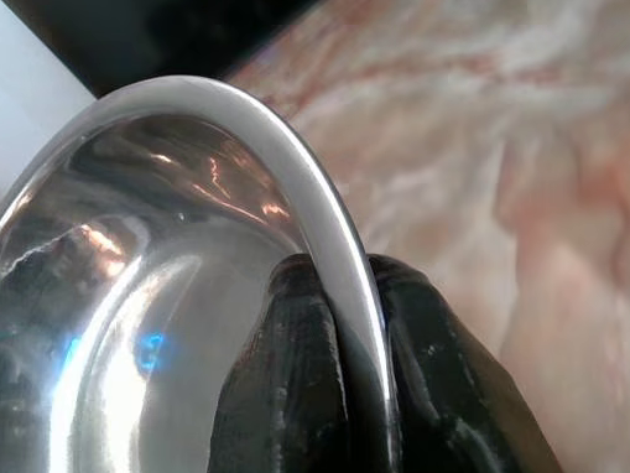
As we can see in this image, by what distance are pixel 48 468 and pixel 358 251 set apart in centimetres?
14.8

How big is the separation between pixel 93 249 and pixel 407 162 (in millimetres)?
196

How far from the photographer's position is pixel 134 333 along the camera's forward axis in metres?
0.163

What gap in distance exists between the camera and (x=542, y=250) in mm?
203

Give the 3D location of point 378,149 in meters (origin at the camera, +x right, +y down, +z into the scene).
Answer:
(0.042, -0.058, 0.337)

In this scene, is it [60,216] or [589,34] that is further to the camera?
[589,34]

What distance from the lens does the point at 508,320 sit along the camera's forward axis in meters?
0.191

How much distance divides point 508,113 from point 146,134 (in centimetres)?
21.5

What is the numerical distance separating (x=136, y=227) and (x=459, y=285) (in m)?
0.133

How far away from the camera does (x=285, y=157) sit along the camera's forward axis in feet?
0.294

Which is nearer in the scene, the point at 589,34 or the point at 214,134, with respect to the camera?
the point at 214,134

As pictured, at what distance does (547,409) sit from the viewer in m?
0.161

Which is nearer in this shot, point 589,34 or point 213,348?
point 213,348

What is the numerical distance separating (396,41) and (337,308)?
0.429 metres

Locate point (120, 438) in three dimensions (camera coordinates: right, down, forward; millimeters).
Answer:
(-62, 64, 155)

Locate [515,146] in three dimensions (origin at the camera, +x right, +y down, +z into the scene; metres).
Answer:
(0.100, -0.045, 0.255)

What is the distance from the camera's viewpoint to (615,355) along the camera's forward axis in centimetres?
16.1

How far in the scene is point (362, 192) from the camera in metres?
0.311

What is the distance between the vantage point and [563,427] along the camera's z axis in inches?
6.09

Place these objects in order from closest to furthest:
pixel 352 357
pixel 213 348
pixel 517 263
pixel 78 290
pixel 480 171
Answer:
1. pixel 352 357
2. pixel 213 348
3. pixel 78 290
4. pixel 517 263
5. pixel 480 171

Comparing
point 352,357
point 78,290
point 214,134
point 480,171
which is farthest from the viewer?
point 480,171

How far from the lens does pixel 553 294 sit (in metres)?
0.187
